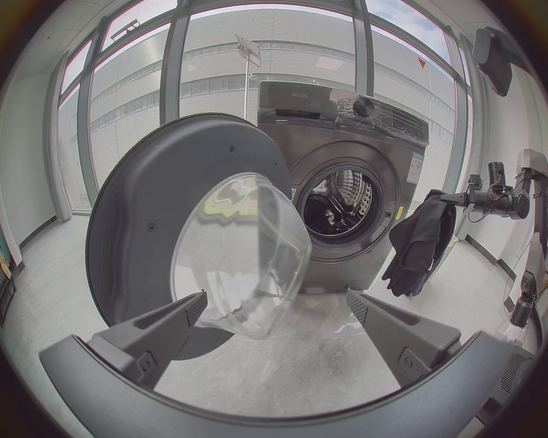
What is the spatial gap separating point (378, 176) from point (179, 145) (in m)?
0.533

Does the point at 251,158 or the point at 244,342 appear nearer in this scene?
the point at 251,158

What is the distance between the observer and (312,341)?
482 millimetres

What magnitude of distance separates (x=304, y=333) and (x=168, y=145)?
0.718 m

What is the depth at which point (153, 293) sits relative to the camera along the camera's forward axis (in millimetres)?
119

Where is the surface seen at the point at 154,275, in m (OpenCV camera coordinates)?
(-0.120, 0.058, 0.118)

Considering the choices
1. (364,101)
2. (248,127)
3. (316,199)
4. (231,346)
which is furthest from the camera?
(316,199)

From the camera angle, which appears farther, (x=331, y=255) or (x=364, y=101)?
(x=331, y=255)

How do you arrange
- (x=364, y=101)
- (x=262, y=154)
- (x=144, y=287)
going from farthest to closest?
(x=364, y=101)
(x=262, y=154)
(x=144, y=287)

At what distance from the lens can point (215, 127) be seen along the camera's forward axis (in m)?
0.144

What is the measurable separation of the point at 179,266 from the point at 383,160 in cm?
57.2

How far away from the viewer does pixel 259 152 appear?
22.9 centimetres

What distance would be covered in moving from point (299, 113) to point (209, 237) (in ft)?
1.242

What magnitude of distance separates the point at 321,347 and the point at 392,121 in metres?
0.841

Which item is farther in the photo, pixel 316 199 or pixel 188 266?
pixel 316 199

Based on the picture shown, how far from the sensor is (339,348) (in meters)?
0.445

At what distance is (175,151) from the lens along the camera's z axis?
0.367ft

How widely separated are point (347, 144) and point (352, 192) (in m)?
0.440

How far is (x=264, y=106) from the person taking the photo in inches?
13.03

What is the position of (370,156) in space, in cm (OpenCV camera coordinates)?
(30.3, -19.4, 39.0)

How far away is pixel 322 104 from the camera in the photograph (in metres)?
0.324

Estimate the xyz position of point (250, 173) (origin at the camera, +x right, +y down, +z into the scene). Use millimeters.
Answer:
(-37, -70, 225)

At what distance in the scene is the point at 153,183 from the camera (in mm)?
103
